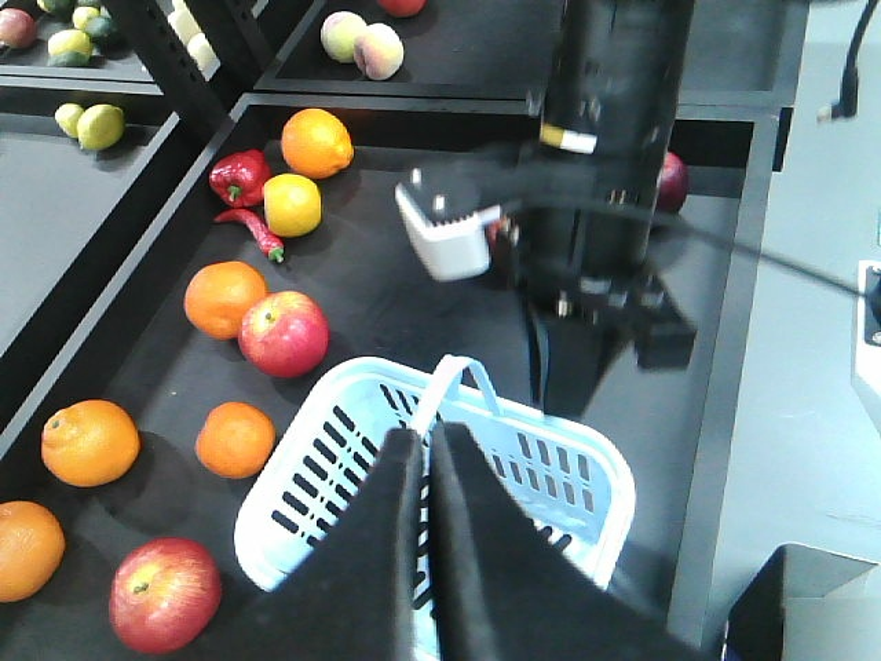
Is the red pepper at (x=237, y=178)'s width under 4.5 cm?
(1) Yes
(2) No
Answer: (2) No
